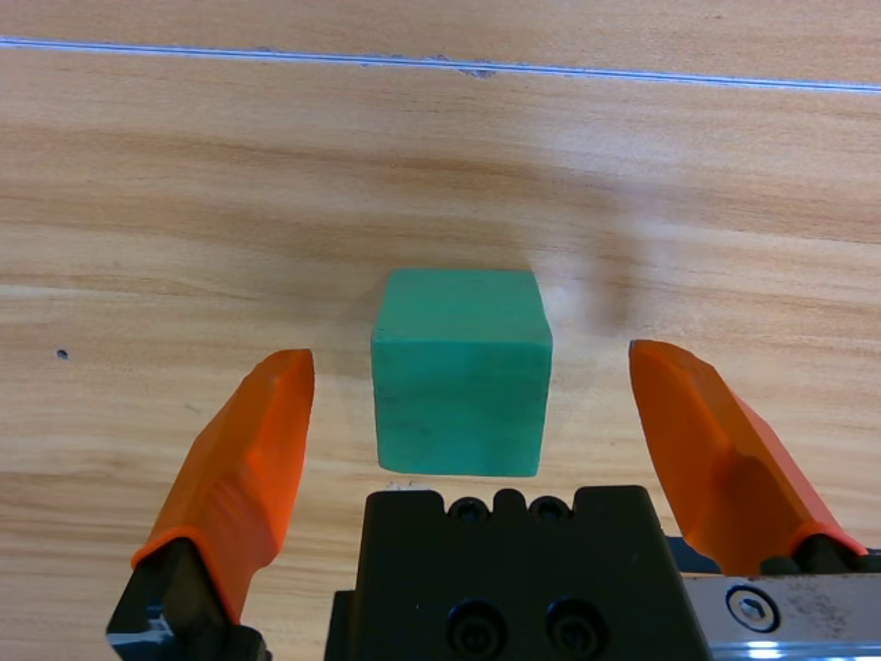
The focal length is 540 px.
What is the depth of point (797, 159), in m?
0.134
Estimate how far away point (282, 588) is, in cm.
22.7
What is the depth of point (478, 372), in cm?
12.1
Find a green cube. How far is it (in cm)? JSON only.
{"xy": [463, 343], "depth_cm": 11.8}
